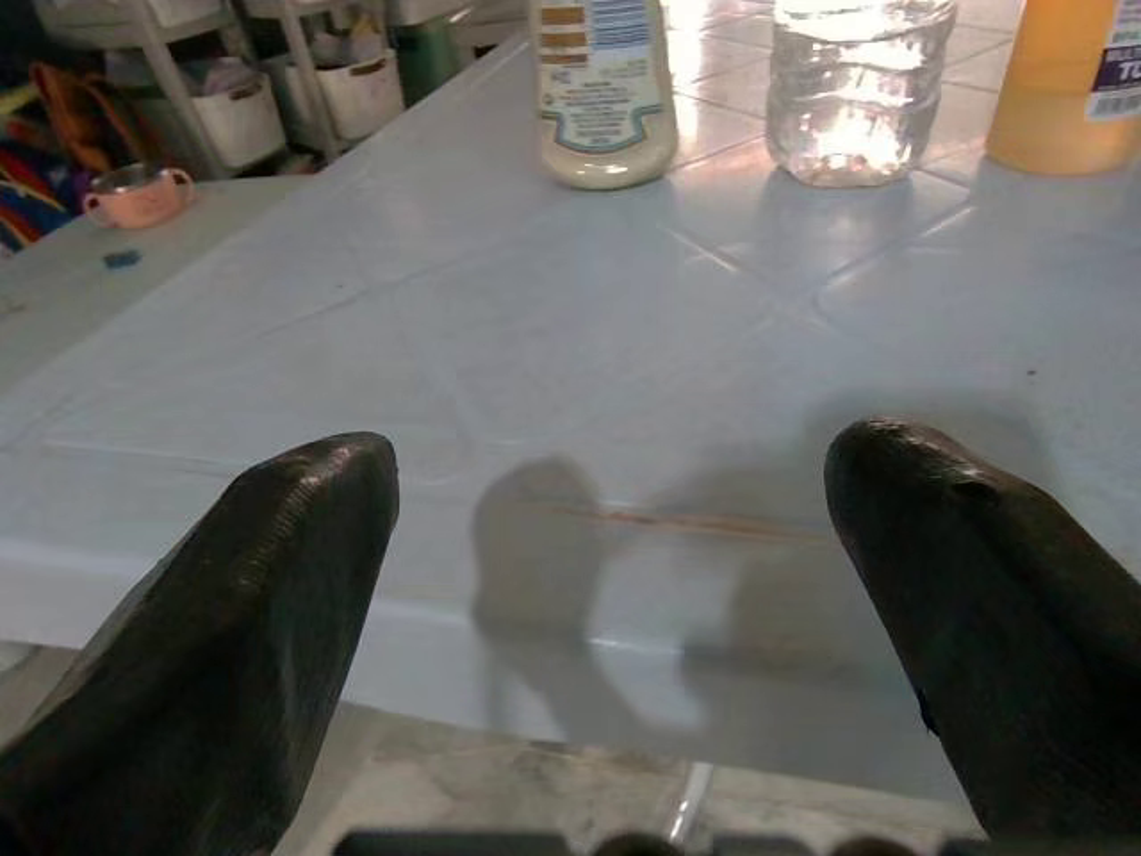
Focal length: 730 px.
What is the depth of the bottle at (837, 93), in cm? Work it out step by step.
Physical span ≈ 6.2 cm
Edge pixels: (769, 93), (938, 93)
Span in the image = 938 − 769 = 169 px
Distance from the camera = focal length × physical span ÷ span in the image = 730 × 6.2 ÷ 169 = 26.8 cm
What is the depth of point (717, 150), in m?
0.330
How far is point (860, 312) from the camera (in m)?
0.215
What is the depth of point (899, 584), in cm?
8.5
